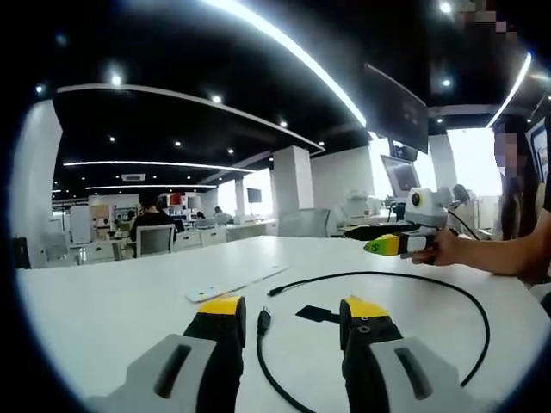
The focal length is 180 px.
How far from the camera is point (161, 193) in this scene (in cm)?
564.0

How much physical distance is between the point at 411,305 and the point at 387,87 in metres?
0.906

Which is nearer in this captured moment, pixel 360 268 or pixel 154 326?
pixel 154 326

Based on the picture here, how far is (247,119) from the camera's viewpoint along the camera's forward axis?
3125mm

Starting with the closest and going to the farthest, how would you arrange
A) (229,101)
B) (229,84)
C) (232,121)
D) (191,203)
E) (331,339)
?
1. (331,339)
2. (229,84)
3. (229,101)
4. (232,121)
5. (191,203)

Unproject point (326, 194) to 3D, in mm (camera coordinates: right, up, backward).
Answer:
(1040, 493, -4977)

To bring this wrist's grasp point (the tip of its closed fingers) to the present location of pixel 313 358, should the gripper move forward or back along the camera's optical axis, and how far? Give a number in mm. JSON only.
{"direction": "forward", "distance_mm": 20}

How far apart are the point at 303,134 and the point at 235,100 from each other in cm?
192.7

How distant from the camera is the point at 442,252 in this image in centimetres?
23.3

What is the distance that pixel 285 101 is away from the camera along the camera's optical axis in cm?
269.6

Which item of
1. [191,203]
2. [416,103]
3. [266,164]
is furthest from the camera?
[266,164]

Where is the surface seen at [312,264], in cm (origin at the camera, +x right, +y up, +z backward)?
(6.3, -14.4, -49.0)

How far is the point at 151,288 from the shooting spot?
31.2 cm

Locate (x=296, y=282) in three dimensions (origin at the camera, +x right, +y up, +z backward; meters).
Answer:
(0.015, -0.145, -0.359)

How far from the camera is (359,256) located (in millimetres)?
503

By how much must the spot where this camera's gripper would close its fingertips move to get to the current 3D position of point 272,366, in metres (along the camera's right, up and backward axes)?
(-0.014, -0.106, -0.010)

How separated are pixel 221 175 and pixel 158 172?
7.331 ft

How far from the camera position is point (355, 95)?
2355mm

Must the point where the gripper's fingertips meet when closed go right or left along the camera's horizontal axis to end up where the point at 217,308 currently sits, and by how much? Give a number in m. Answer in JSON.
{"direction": "left", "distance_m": 0.038}

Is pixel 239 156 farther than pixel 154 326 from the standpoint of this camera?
Yes

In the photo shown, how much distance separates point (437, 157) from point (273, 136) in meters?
4.101

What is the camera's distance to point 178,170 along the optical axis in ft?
16.413

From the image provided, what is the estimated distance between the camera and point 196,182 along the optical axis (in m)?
5.954

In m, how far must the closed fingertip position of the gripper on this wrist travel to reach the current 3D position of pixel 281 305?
0.182

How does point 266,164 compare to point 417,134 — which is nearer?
point 417,134

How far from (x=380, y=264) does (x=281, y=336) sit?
1.068 ft

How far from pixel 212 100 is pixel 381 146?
4.027 m
